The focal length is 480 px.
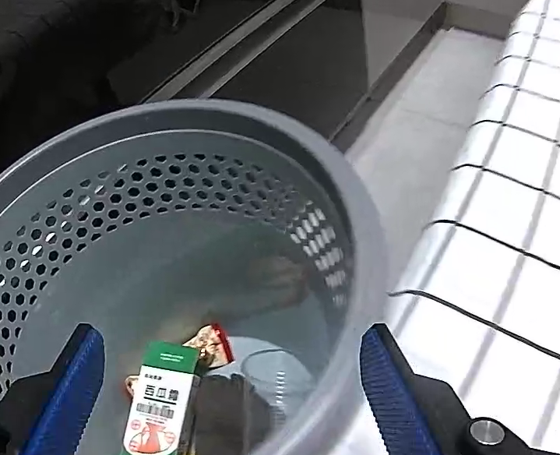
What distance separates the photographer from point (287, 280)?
361 mm

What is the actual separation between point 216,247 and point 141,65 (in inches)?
7.63

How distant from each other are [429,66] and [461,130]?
0.244 meters

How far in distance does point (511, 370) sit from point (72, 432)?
0.560ft

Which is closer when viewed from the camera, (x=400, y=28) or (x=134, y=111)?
(x=134, y=111)

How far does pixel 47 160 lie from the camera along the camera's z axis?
0.295 metres

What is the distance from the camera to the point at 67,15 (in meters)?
0.335

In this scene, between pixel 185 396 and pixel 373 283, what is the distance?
0.250 meters

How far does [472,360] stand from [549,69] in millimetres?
251

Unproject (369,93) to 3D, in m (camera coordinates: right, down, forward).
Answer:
(0.181, -0.263, 0.915)

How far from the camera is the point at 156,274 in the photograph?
0.391 metres

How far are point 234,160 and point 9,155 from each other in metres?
0.193

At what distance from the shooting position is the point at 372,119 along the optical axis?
38.34 inches

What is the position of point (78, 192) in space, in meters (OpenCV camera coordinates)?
(-0.143, -0.025, 0.320)

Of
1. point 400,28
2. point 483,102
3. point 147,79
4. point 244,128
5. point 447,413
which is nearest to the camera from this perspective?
point 447,413

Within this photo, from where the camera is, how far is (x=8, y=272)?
0.295 m

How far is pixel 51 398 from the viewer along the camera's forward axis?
0.273 ft

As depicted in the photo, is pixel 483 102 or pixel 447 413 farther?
pixel 483 102

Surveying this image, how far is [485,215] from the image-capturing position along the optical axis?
236 mm

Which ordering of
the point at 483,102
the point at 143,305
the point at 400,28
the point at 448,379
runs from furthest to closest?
the point at 400,28 → the point at 143,305 → the point at 483,102 → the point at 448,379

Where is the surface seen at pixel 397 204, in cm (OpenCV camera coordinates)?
(20.6, -4.0, 82.1)

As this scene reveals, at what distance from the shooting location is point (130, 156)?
320 mm

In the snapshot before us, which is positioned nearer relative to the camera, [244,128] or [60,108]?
[244,128]
